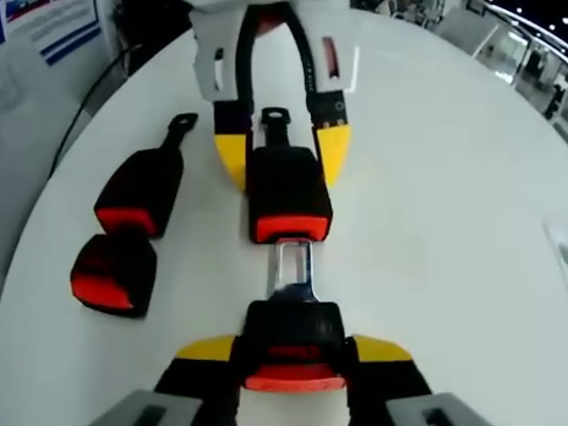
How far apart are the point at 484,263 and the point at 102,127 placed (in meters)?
0.42

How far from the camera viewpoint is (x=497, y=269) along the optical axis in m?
0.16

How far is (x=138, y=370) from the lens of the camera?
0.11 m

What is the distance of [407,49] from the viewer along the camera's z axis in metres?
0.56

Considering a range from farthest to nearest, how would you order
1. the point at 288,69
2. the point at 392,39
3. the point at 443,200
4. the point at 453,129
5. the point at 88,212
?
the point at 392,39, the point at 288,69, the point at 453,129, the point at 443,200, the point at 88,212

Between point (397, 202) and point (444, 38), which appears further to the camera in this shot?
point (444, 38)

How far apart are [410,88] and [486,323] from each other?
36.8 centimetres

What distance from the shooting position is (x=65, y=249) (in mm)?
149

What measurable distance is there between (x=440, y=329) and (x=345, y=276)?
0.07 m

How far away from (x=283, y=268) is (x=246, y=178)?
0.07 m

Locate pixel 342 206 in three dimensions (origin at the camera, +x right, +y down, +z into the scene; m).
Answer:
(0.043, -0.005, 0.188)

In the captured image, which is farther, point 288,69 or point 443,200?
point 288,69

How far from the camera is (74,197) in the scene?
0.18m

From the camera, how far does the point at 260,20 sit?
0.429 ft

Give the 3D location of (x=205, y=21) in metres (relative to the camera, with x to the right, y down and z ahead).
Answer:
(-0.045, -0.111, 0.114)

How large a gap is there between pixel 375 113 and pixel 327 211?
196 mm

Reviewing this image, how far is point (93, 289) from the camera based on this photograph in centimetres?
11.0

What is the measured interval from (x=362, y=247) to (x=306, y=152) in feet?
0.26

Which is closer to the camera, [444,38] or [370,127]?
[370,127]

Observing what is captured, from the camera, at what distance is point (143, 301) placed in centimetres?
12.4

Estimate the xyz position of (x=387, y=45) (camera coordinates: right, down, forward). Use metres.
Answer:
(0.273, -0.446, 0.542)

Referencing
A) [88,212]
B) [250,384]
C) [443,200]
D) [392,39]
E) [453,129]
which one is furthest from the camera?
[392,39]

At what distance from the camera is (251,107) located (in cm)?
15.7
